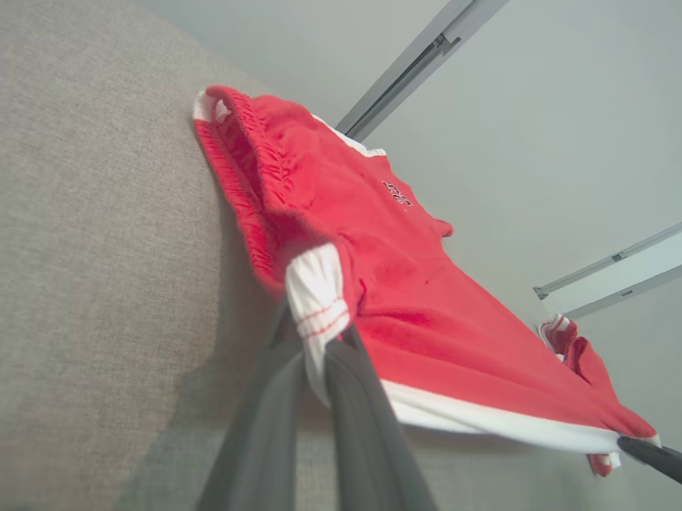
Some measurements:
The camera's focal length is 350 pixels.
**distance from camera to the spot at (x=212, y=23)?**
It's roughly 0.494m from the lens.

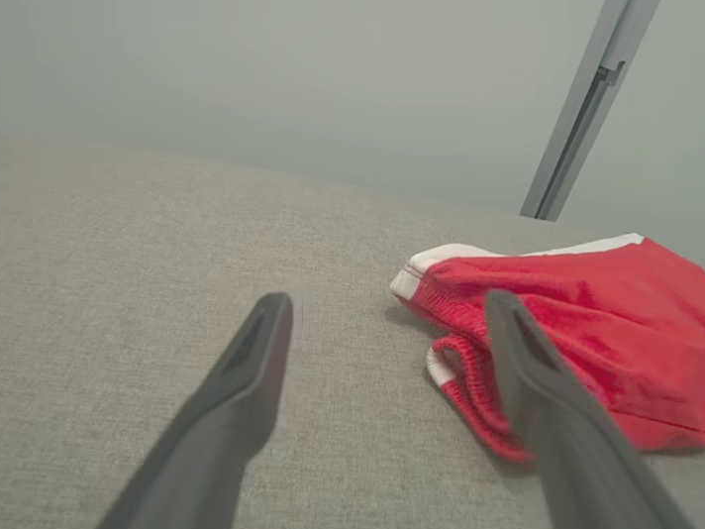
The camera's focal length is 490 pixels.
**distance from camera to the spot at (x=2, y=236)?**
It's roughly 0.300m from the lens.

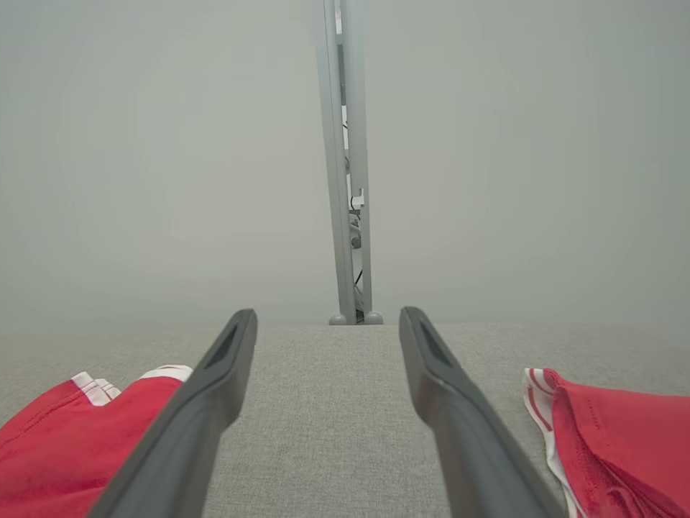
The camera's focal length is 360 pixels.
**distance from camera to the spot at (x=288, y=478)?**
It's roughly 0.244m from the lens.

